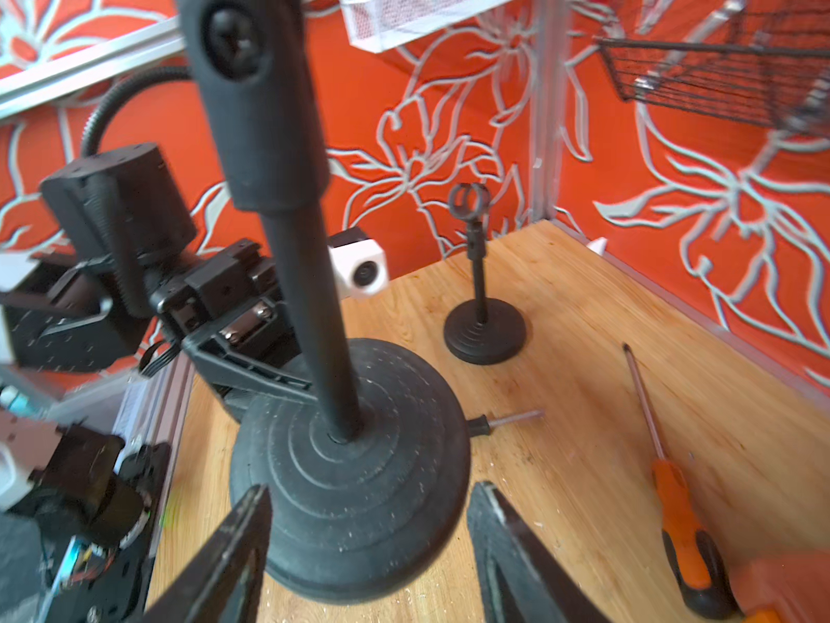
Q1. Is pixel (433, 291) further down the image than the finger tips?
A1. no

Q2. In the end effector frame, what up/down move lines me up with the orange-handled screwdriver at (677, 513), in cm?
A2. 18.8 down

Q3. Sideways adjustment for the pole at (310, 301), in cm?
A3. 1.7 left

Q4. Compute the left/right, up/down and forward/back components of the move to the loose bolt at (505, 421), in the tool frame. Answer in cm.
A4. 15.4 right, then 21.0 down, then 24.8 forward

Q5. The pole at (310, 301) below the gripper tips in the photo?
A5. no

